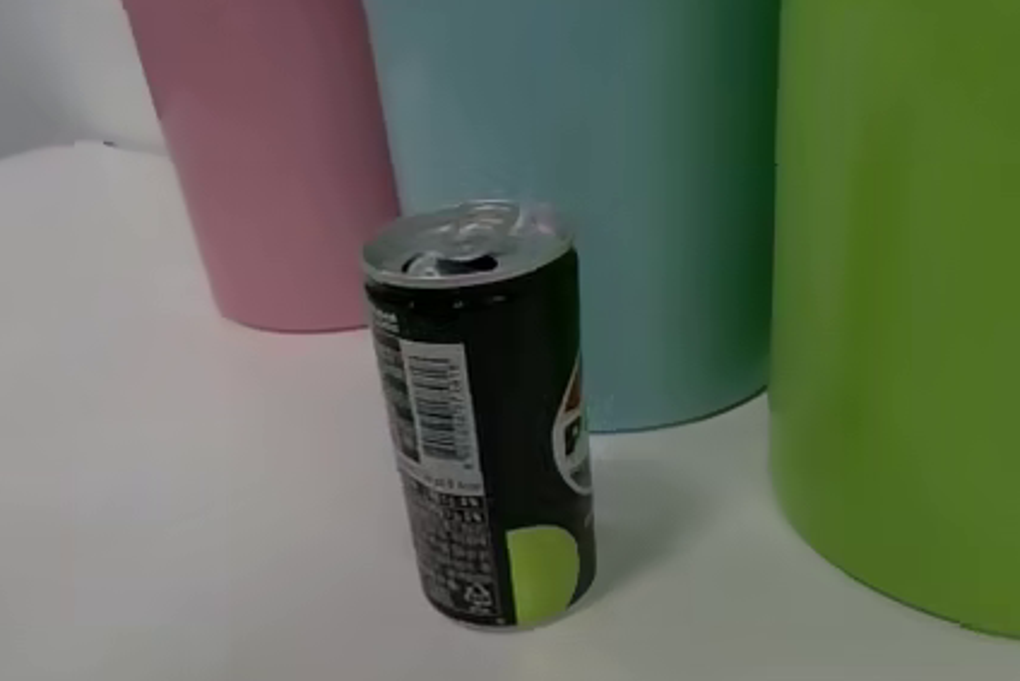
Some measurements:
How long is the can at its longest point (centimeters)? Leave out the unit. 11.2
Not the length, the width: how wide is the can (centimeters)? Leave out the unit. 4.9
Compute the depth of the can in camera coordinates. Answer in centimeters. Leave out the unit. 21.9
